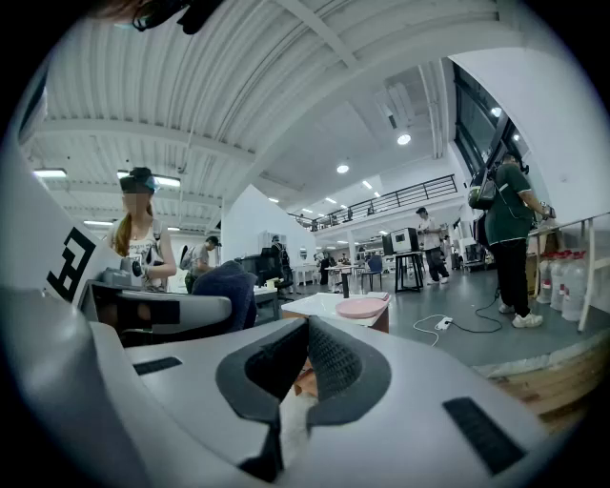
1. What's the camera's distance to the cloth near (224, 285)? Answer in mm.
About 139 millimetres.
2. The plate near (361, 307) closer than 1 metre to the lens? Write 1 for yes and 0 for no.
1
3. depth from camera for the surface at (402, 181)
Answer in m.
5.117 metres, roughly.
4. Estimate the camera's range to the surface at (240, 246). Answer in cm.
341.8 centimetres.
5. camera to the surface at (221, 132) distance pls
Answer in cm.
It's roughly 157.5 centimetres from the lens.
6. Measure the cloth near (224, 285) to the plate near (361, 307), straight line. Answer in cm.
roughly 73.9 centimetres
